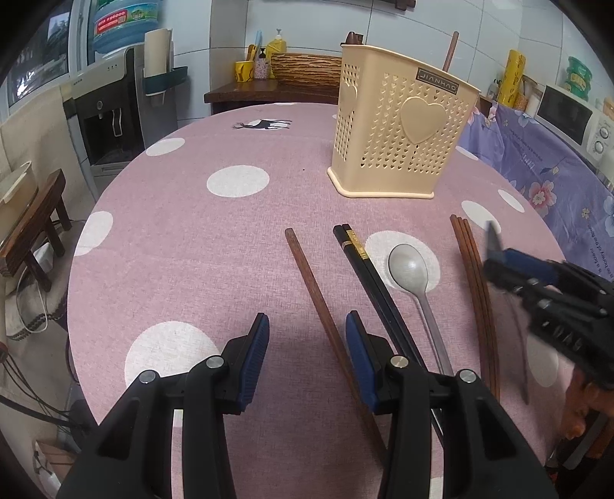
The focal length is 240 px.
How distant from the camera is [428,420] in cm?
4.8

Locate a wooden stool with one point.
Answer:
(35, 227)

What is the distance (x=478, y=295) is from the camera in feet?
0.54

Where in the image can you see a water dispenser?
(111,111)

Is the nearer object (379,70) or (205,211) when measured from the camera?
(379,70)

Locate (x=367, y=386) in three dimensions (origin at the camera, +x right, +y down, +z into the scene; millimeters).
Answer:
(22, 47, 75)

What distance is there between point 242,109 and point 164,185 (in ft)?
1.08

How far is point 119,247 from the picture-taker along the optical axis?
0.544 ft

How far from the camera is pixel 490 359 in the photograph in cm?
12.8

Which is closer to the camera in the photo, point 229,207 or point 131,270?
point 131,270

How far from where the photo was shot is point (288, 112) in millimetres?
444

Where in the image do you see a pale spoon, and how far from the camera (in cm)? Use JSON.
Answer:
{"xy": [409, 265], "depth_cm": 16.7}

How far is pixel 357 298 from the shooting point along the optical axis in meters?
0.16

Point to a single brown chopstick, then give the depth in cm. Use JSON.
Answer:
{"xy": [319, 296], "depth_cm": 15.7}

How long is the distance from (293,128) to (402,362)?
40.2cm

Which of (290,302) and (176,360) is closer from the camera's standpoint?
(176,360)

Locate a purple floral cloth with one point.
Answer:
[537,161]

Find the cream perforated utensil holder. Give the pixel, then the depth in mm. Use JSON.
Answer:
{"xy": [399, 131], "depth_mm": 186}

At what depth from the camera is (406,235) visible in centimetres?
20.9

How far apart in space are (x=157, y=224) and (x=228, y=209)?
0.07m

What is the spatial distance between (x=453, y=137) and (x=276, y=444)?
0.31 m

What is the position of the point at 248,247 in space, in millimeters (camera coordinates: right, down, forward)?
(-46, -8, 182)

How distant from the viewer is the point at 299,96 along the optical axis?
642mm
